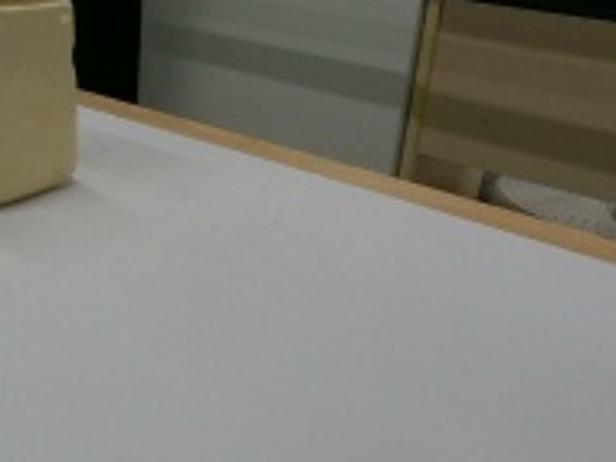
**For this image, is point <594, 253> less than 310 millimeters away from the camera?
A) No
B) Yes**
A

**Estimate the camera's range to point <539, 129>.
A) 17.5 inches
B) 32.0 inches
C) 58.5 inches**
C

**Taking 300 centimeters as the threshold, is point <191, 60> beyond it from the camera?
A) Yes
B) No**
B

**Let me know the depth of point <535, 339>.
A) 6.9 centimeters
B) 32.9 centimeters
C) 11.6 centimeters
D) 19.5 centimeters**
B

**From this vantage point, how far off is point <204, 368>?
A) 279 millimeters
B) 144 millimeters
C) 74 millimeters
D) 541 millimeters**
A

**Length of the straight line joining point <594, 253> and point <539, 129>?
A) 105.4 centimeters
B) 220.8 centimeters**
A

